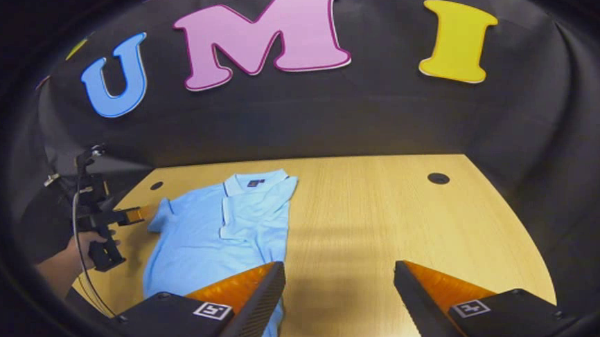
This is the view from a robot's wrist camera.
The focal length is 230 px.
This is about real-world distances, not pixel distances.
What's the straight distance from the spot at pixel (496,82) over to the spot at pixel (243,117)? Roughly is fine. Answer in a sentence. -> The estimated distance from the spot at pixel (243,117) to the spot at pixel (496,82) is 658 millimeters.
What's the straight distance from the spot at pixel (224,222) over to the spot at pixel (422,117)? Roughly is fine. Answer in a sentence. -> The estimated distance from the spot at pixel (422,117) to the spot at pixel (224,222) is 548 millimeters.
What's the straight distance from the spot at pixel (488,136) over to the spot at pixel (382,140)? Roughly is fine. Answer in a sentence. -> The estimated distance from the spot at pixel (382,140) to the spot at pixel (488,136) is 343 millimeters.
Depth of the spot at pixel (488,136) from the viewer? Roughly is fine. Answer in a sentence. -> The camera is separated from the spot at pixel (488,136) by 470 millimeters.
Say the depth of the spot at pixel (422,117). Roughly is fine. Answer in a sentence. -> From the look of it, the spot at pixel (422,117) is 480 millimeters from the camera.
What depth would a depth sensor at the camera report for the spot at pixel (382,140)? Roughly is fine. Answer in a sentence. -> Along the camera's viewing axis, the spot at pixel (382,140) is 558 millimeters out.
Checking: how far is the spot at pixel (224,222) from my camera right now? Roughly is fine. Answer in a sentence. -> Looking through the camera, the spot at pixel (224,222) is about 448 millimeters away.
Along the viewing direction, how far away is the spot at pixel (496,82)? Roughly is fine. Answer in a sentence. -> The camera sees the spot at pixel (496,82) at a depth of 345 millimeters.
